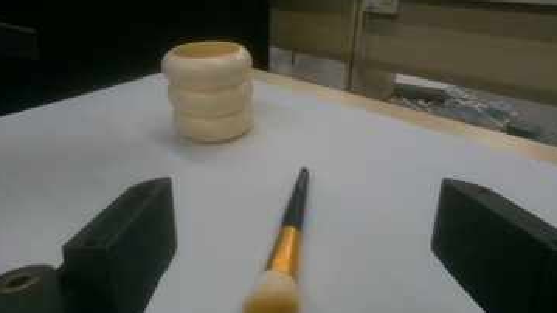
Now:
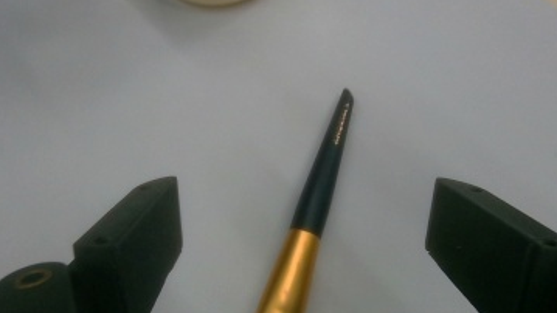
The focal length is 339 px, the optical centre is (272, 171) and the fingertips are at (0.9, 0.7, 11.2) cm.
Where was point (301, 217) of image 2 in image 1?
[288, 220]
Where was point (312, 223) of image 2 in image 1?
[296, 224]
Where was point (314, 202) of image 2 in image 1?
[295, 213]
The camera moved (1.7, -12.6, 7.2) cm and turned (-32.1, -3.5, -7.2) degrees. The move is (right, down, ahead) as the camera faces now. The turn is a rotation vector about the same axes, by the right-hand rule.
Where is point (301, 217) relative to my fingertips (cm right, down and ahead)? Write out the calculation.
Match in image 1: (288, 220)
Lens distortion: small
With the camera's turn undone = (288, 220) rotated by (32.1, 3.5, 7.2) degrees = (318, 25)
Disparity in y = 25 - 217 = -192 px
Pixels from centre = 25 - 171 = -146 px
Depth = (focal length × move down - pixels from centre × move ahead) / disparity = (339 × (-12.6) - (-146) × 7.2) / (-192) = (-4271.4 - (-1051.2)) / (-192) = -3220.2 / (-192) = 16.8 cm
Right of the camera = (x - centre x) × depth / focal length = (301 - 272) × 16.8 / 339 = 1.4 cm
Down from the camera = (y - centre y) × depth / focal length = (217 - 171) × 16.8 / 339 = 2.3 cm
From the fingertips = (right, down, depth) - fingertips = (1.4, 2.3, 16.8) - (0.9, 0.7, 11.2) = (0.5, 1.6, 5.6) cm
Between the fingers? no
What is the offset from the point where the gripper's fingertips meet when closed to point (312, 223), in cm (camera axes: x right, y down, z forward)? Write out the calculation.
Match in image 1: (296, 224)
Lens distortion: small
With the camera's turn undone = (296, 224) rotated by (32.1, 3.5, 7.2) degrees = (325, 30)
Disparity in y = 30 - 223 = -193 px
Pixels from centre = 30 - 171 = -141 px
Depth = (focal length × move down - pixels from centre × move ahead) / disparity = (339 × (-12.6) - (-141) × 7.2) / (-193) = (-4271.4 - (-1015.2)) / (-193) = -3256.2 / (-193) = 16.9 cm
Right of the camera = (x - centre x) × depth / focal length = (312 - 272) × 16.9 / 339 = 2.0 cm
Down from the camera = (y - centre y) × depth / focal length = (223 - 171) × 16.9 / 339 = 2.6 cm
From the fingertips = (right, down, depth) - fingertips = (2.0, 2.6, 16.9) - (0.9, 0.7, 11.2) = (1.1, 1.9, 5.7) cm
Between the fingers? no
